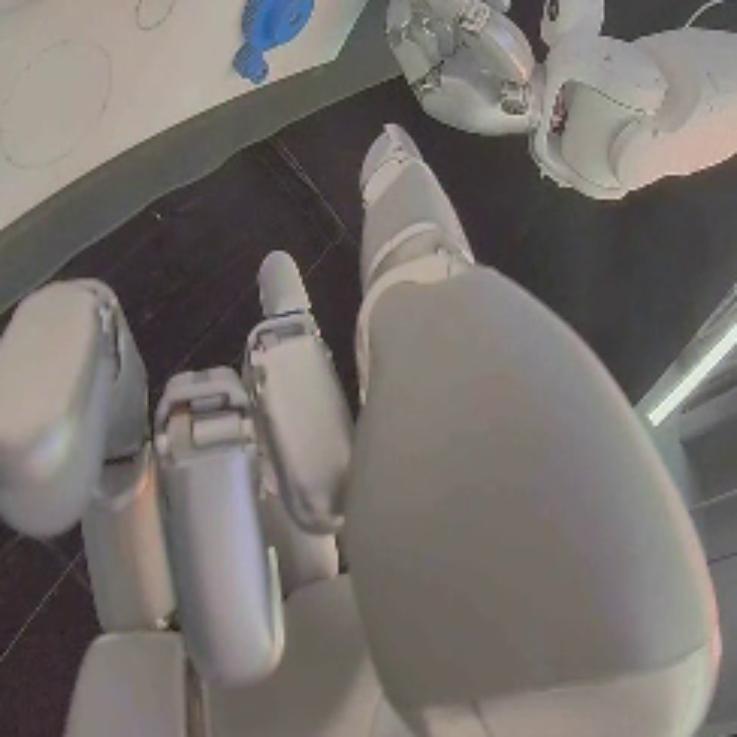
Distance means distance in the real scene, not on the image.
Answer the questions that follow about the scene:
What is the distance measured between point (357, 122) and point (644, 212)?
0.801 m

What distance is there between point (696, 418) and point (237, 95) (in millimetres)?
2685

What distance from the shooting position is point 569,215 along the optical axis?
0.948 metres

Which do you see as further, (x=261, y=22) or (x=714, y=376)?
(x=714, y=376)

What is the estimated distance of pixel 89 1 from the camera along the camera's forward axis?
0.123m

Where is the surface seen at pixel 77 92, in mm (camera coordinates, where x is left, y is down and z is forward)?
(149, -105, 155)

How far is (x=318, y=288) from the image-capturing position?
3.177ft

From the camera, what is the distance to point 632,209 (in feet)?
2.969

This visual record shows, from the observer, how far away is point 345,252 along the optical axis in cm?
104.8

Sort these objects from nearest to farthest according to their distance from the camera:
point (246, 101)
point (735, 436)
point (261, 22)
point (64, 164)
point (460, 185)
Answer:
point (64, 164)
point (261, 22)
point (246, 101)
point (460, 185)
point (735, 436)

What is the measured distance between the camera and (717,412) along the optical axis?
1.872 m

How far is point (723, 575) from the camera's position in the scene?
1803 mm

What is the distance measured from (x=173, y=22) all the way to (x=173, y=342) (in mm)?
662

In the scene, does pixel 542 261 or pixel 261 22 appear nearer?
pixel 261 22

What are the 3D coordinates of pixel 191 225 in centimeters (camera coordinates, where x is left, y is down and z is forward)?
(39.6, -24.7, 83.6)

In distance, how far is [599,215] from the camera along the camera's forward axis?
93.2 centimetres

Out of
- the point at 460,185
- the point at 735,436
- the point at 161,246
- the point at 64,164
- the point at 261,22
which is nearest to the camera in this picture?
the point at 64,164

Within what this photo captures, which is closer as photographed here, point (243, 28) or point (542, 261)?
point (243, 28)

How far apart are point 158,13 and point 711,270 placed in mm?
1352

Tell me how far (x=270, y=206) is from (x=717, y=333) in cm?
239.4

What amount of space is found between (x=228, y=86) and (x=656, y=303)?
1.177 m

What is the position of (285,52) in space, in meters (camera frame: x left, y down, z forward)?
(0.076, -0.214, 0.303)

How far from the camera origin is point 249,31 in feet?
0.736
